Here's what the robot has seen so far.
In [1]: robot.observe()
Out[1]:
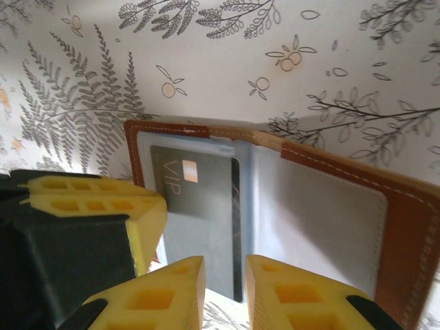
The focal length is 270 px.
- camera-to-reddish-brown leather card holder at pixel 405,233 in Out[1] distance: 8.0 cm
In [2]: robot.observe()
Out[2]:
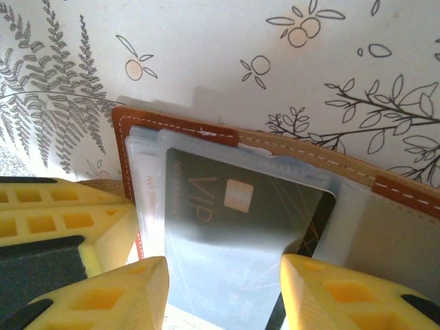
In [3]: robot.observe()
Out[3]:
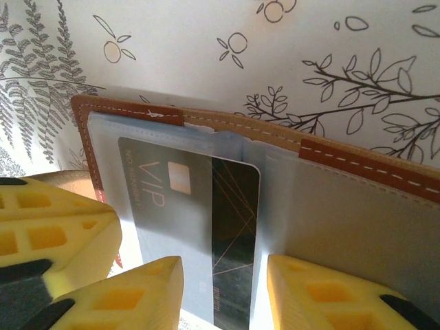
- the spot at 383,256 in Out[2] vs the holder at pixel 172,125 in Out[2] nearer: the spot at 383,256 in Out[2]
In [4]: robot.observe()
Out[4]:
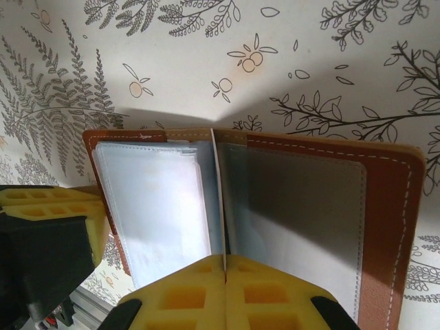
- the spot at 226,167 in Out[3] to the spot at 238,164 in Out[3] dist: 0.5 cm
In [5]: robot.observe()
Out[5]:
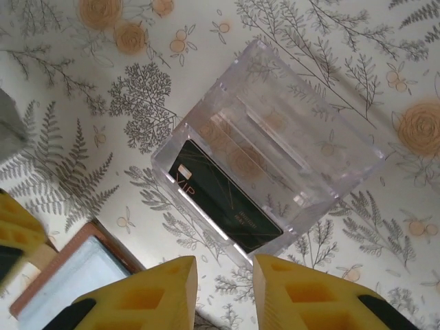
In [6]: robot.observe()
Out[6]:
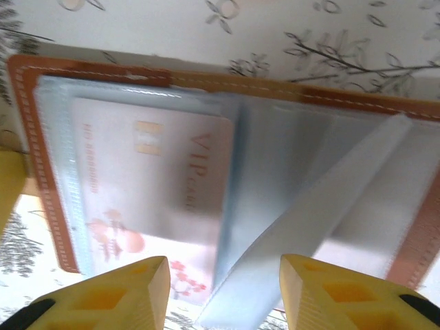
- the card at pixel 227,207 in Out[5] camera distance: 18.5 cm
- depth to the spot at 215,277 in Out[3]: 10.7 cm
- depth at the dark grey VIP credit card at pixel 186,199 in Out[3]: 9.7 cm
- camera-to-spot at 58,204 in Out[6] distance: 11.9 cm
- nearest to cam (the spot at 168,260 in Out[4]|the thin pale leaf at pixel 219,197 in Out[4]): the thin pale leaf at pixel 219,197 in Out[4]
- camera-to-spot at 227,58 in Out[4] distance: 10.4 cm
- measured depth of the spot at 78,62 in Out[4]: 14.9 cm
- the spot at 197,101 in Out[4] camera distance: 11.9 cm
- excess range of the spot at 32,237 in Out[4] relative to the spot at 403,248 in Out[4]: 3.4 cm
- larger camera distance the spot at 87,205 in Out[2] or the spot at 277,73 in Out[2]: the spot at 87,205 in Out[2]
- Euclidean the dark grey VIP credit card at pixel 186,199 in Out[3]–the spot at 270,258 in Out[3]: 3.5 cm
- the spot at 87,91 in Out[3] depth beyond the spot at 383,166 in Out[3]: 5.1 cm
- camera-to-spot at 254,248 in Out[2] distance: 9.6 cm
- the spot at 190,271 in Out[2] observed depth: 11.9 cm
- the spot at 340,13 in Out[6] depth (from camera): 7.9 cm
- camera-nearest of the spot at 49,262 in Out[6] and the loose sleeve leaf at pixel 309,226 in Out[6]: the loose sleeve leaf at pixel 309,226 in Out[6]
